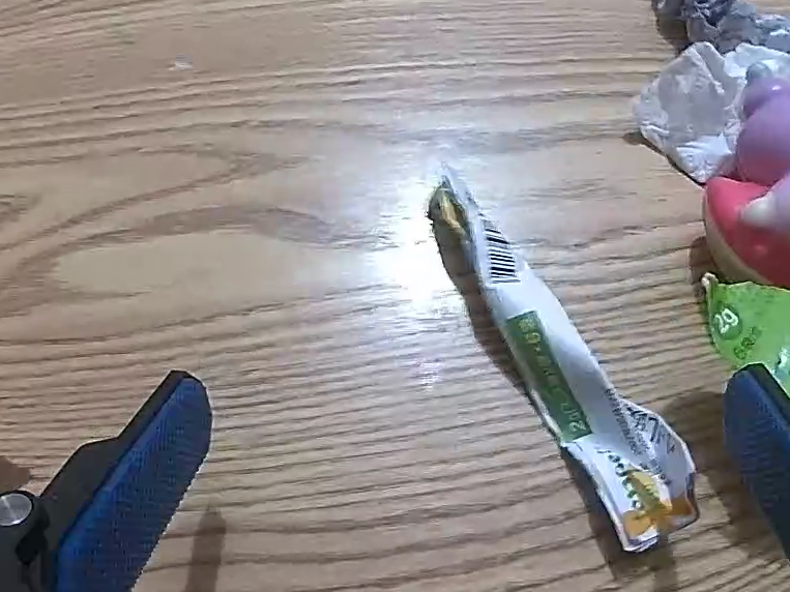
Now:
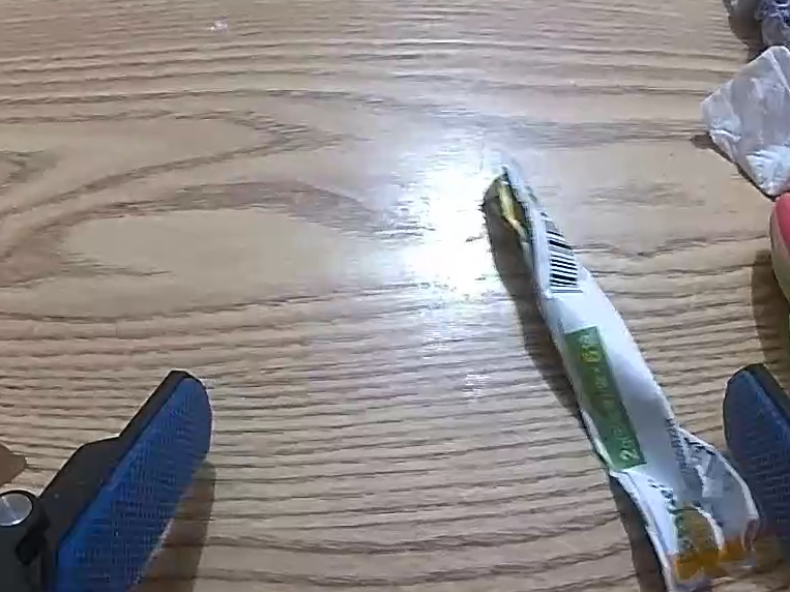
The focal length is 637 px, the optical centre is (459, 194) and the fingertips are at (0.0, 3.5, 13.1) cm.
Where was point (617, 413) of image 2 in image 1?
[561, 388]
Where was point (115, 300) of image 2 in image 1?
[102, 321]
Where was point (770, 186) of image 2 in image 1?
[701, 174]
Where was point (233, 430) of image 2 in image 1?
[216, 427]
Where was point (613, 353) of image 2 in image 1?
[552, 334]
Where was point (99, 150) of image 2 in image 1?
[77, 187]
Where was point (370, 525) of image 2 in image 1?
[346, 504]
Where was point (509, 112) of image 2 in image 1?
[449, 125]
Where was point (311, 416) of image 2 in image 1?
[285, 410]
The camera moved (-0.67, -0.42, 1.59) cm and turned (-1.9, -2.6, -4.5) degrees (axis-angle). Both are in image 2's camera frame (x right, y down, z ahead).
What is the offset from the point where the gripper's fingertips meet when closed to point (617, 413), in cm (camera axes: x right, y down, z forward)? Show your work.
In image 1: (561, 388)
Lens distortion: too large to triangulate
Estimated depth ≈ 12.9 cm
Right of the camera ≈ 3.4 cm
Down from the camera ≈ 4.7 cm
From the fingertips = (right, down, depth) − fingertips = (3.4, 4.7, 12.9) − (0.0, 3.5, 13.1) = (3.4, 1.2, -0.2) cm
Is that point where the fingertips would close? maybe
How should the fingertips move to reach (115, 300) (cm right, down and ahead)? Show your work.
In image 1: (102, 321)
Lens distortion: significant, but it mostly cancels in the depth
Corrected for the turn = (102, 321) rotated by (1.9, 2.6, 4.5) degrees = (133, 270)
Disparity in y = 270 − 300 = -30 px
Pixels from centre = 270 − 194 = 76 px
Depth = (focal length × move down − pixels from centre × move ahead) ÷ disparity = (637 × (-0.42) − 76 × 1.59) ÷ (-30) = (-267.54 − 120.84) ÷ (-30) = -388.38 ÷ (-30) = 12.9 cm
Right of the camera ≈ -7.8 cm
Down from the camera ≈ 2.4 cm
From the fingertips = (right, down, depth) − fingertips = (-7.8, 2.4, 12.9) − (0.0, 3.5, 13.1) = (-7.8, -1.1, -0.2) cm
Is that point where the fingertips would close? no
